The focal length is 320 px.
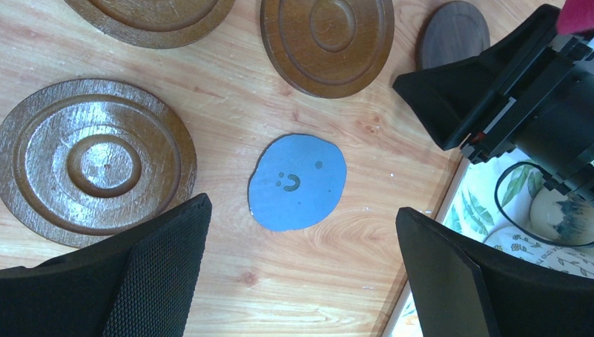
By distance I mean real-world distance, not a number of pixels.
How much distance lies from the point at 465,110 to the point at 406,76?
59mm

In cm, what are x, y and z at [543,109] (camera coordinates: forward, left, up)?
(18.0, -14.4, 3.4)

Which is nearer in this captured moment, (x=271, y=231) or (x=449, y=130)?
(x=449, y=130)

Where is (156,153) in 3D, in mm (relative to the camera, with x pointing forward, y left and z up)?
(213, 93, 10)

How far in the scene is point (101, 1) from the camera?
182 millimetres

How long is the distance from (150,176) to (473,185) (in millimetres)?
323

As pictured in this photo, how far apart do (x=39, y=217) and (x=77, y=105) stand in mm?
71

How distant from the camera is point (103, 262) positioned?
0.075 meters

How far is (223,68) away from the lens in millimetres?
224

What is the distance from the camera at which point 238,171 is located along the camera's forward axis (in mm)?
246

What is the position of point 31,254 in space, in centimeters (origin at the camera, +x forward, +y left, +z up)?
(20.6, 16.9, -5.5)

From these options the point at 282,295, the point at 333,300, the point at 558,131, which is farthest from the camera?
the point at 333,300

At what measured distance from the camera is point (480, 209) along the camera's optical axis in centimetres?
36.3

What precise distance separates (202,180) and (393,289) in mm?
240

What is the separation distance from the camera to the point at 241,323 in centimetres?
27.9

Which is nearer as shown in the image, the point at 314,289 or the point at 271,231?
the point at 271,231

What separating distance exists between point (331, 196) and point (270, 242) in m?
0.066

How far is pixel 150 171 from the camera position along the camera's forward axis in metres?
0.214

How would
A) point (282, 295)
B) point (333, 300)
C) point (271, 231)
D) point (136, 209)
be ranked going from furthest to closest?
point (333, 300), point (282, 295), point (271, 231), point (136, 209)

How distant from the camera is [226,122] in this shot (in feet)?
0.768

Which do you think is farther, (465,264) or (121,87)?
(121,87)

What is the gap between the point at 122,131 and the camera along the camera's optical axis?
202 mm

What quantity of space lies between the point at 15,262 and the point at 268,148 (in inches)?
7.02
